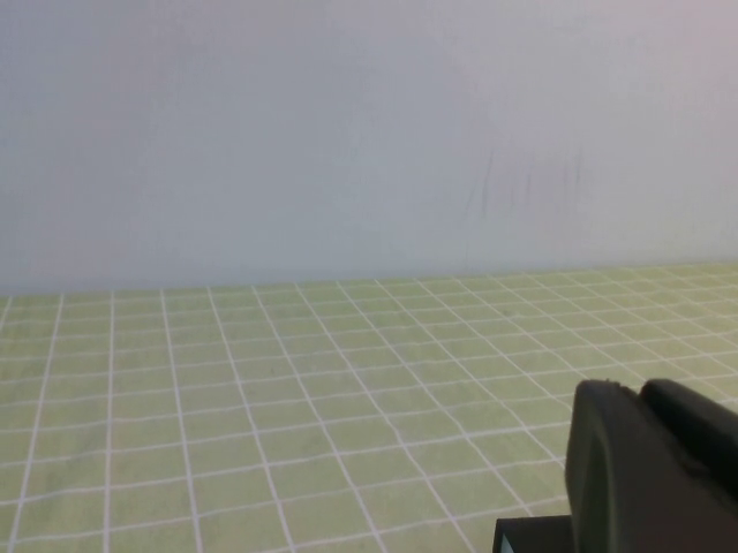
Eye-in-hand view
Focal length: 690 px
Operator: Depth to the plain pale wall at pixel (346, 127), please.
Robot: 725 mm
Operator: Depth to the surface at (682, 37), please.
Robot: 794 mm
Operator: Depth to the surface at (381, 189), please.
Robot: 763 mm
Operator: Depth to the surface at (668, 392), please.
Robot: 106 mm
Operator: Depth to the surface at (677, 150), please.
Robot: 852 mm
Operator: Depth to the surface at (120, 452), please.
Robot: 456 mm
